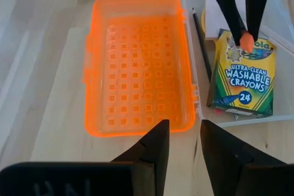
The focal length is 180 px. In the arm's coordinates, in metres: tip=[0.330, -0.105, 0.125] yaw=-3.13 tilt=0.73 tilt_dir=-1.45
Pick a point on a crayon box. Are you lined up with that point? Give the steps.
Crayon box: pixel (244, 73)
Spot straight below the gripper: (186, 151)
Error right in the picture ≈ 0.073 m
Error up in the picture ≈ 0.085 m
Picture right, in the arm's axes = (cos(yaw), sin(yaw)) = (cos(-3.13), sin(-3.13)) = (-1.000, -0.012)
Picture up, in the arm's axes = (-sin(yaw), cos(yaw)) = (0.012, -1.000)
Move = error right × picture right + error up × picture up = 0.073 × (-1.000, -0.012) + 0.085 × (0.012, -1.000) = (-0.072, -0.086) m
New position = tip + move = (0.330, -0.105) + (-0.072, -0.086) = (0.258, -0.191) m
Length of the move = √((-0.072)² + (-0.086)²) = 0.112 m
Lined up (within 0.02 m)? 0.112 ≥ 0.02, so no
